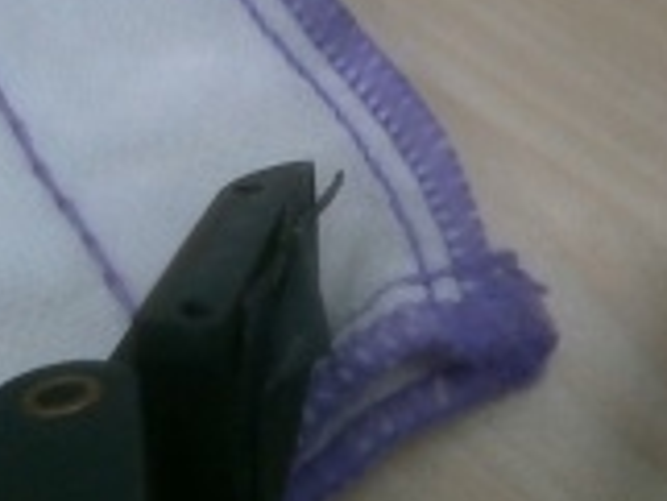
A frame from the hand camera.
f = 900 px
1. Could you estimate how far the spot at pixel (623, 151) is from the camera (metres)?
0.123
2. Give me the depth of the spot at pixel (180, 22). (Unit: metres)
0.106
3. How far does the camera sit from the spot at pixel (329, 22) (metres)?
0.107
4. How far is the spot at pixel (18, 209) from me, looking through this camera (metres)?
0.101
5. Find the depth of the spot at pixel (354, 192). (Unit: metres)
0.098
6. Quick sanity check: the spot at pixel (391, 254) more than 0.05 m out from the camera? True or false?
True.
